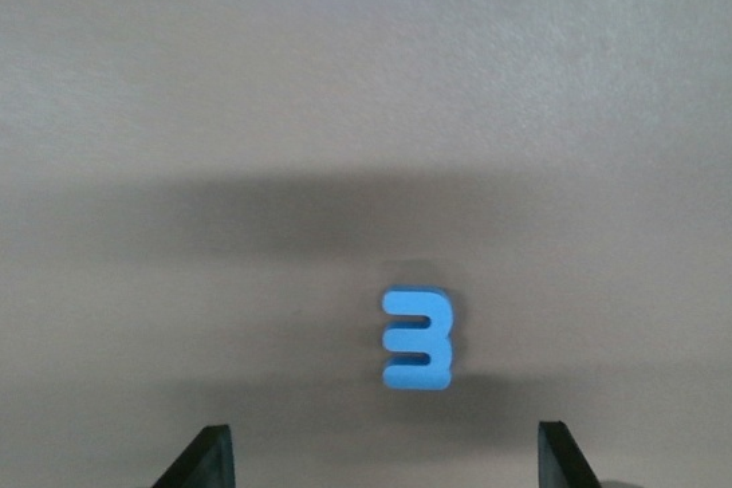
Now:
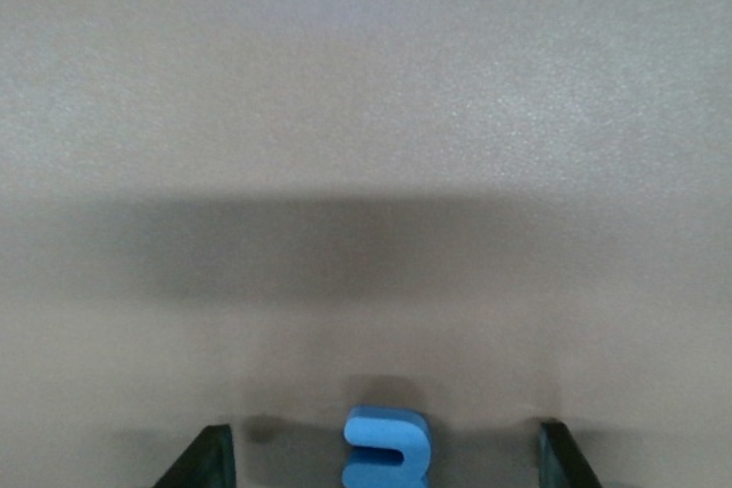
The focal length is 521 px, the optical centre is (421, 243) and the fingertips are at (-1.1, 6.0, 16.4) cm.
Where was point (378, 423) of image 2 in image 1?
[410, 295]
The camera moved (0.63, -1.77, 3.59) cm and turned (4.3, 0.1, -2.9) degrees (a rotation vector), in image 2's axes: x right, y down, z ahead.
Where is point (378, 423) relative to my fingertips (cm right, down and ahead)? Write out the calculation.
Match in image 1: (410, 295)
Lens distortion: small
Without the rotation = (410, 295) rotated by (-4.3, -0.1, 2.9) degrees = (405, 334)
Shift in y = 334 - 423 = -89 px
Pixels from centre = 334 - 243 = 91 px
Depth = (focal length · move down - pixels from centre · move ahead) / shift = (521 · (-1.77) - 91 · 3.59) / (-89) = (-922.17 - 326.69) / (-89) = -1248.86 / (-89) = 14.0 cm
Right of the camera = (x - centre x) · depth / focal length = (378 - 421) · 14.0 / 521 = -1.2 cm
Down from the camera = (y - centre y) · depth / focal length = (423 - 243) · 14.0 / 521 = 4.8 cm
Offset = (right, down, depth) - fingertips = (-1.2, 4.8, 14.0) - (-1.1, 6.0, 16.4) = (-0.1, -1.2, -2.4) cm
Between the fingers? maybe
